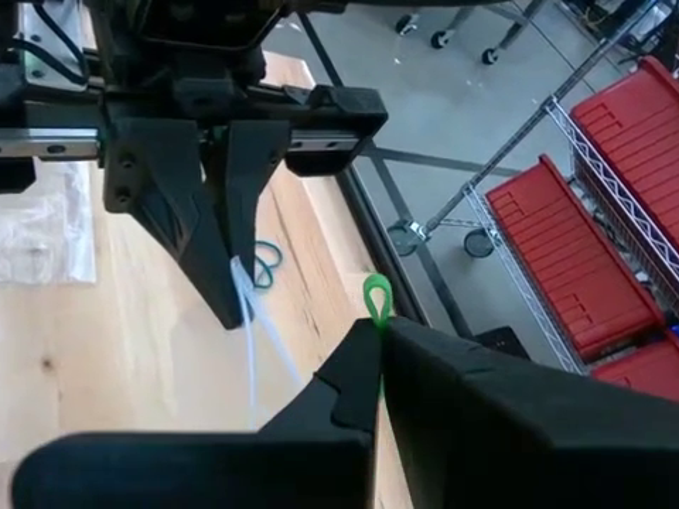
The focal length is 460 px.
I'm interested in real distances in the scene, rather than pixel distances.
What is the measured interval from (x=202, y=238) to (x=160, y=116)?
48 mm

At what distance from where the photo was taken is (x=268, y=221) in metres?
0.485

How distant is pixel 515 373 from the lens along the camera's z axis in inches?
2.53

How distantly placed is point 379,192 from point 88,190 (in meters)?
1.536

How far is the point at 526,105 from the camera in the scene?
3.366 m

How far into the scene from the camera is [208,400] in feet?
1.136

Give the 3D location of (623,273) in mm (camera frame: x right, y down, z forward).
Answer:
(712, 48, 1158)

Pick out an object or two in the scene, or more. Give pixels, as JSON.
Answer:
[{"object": "green band", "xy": [375, 300]}]

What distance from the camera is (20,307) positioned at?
321 mm

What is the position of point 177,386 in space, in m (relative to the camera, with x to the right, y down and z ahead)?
(-0.122, 0.099, 0.340)

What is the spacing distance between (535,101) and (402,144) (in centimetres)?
186.8

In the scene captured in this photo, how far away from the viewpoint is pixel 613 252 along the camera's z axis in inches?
46.42

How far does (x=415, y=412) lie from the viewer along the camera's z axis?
77mm

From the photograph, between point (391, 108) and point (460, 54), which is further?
point (460, 54)

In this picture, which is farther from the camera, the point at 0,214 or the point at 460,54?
the point at 460,54

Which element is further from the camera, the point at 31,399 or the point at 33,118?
the point at 31,399

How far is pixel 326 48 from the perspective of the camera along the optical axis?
96.60 inches

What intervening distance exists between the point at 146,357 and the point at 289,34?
235.9cm
